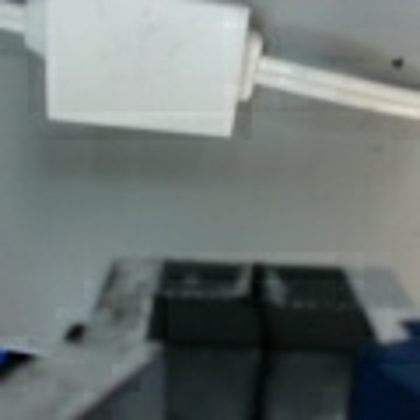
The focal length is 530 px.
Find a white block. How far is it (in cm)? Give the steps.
Pixel: (169, 64)
Endpoints: (47, 53), (239, 71)
Size in pixels = √((239 - 47)² + (71 - 53)²) = 193 px
Real size ≈ 4.3 cm
Distance from the camera = focal length × real size / size in pixels = 530 × 4.3 / 193 = 11.8 cm
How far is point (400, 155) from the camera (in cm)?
15.6
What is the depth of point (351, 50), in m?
0.140
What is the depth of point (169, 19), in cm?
11.6
